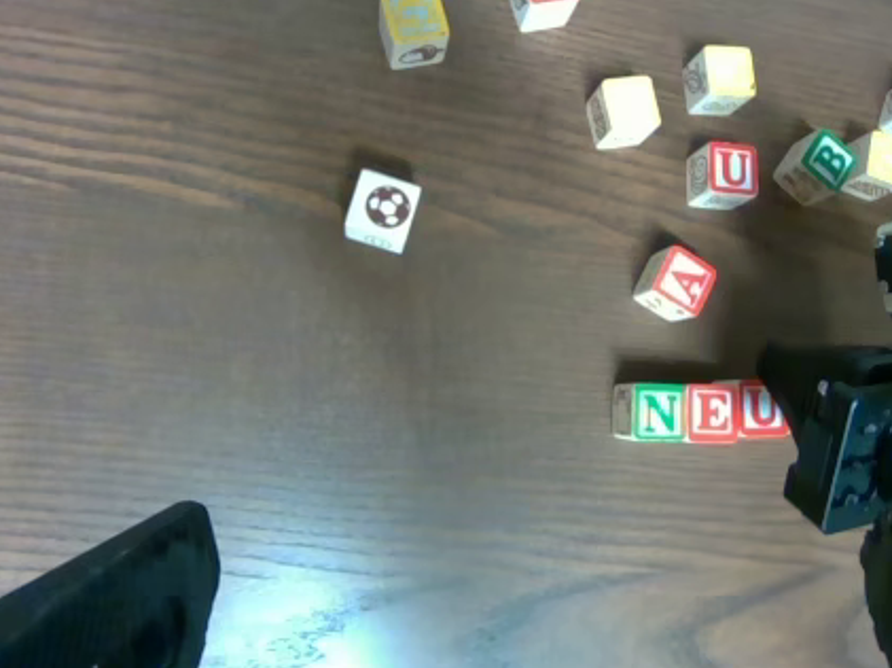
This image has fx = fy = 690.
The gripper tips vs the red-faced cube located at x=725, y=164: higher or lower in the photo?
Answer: In the photo, the gripper tips appear lower than the red-faced cube located at x=725, y=164.
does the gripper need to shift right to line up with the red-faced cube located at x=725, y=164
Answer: Yes.
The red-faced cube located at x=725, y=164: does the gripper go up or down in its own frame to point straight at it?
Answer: You'd move down.
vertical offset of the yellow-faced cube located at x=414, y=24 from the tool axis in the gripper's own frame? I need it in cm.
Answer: Move the gripper 4.4 cm up.
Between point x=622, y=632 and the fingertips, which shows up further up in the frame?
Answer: The fingertips are further up in the frame.
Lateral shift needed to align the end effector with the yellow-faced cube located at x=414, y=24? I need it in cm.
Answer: Roughly 6.3 cm to the left.
